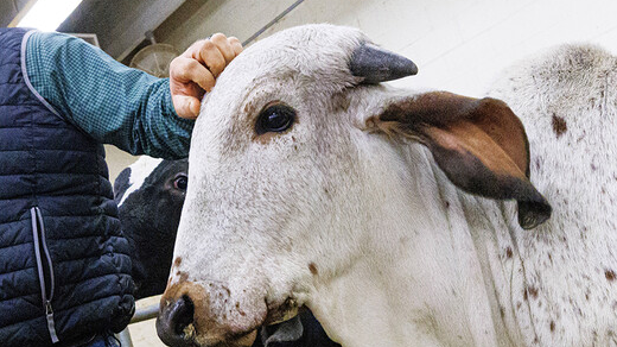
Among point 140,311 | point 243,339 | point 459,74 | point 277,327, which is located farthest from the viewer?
point 459,74

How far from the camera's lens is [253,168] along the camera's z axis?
1.43 meters

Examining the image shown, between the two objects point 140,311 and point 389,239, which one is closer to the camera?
point 389,239

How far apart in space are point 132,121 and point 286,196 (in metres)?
0.54

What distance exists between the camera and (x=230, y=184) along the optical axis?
141 cm

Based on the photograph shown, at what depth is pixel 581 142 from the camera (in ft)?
4.56

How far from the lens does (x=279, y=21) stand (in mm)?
7160

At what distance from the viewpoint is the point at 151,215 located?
130 inches

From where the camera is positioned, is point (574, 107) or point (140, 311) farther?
point (140, 311)

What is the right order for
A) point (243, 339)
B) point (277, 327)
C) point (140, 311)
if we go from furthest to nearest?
1. point (140, 311)
2. point (277, 327)
3. point (243, 339)

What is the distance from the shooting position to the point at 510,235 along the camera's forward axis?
1.43 meters

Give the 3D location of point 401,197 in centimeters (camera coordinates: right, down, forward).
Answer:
(18, 5, 149)

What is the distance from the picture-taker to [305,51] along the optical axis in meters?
1.53

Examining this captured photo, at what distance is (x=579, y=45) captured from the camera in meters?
1.58

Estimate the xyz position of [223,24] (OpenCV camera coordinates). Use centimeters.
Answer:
(-83, -148, 790)

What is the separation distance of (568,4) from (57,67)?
148 inches

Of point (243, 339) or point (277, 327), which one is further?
point (277, 327)

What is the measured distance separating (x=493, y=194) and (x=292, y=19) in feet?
19.3

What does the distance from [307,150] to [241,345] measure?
1.24 feet

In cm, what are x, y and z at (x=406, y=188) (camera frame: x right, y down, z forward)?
(19, 3, 150)

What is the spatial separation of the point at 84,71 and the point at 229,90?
0.51m

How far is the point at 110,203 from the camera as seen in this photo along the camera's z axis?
196 centimetres

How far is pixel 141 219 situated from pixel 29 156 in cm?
156
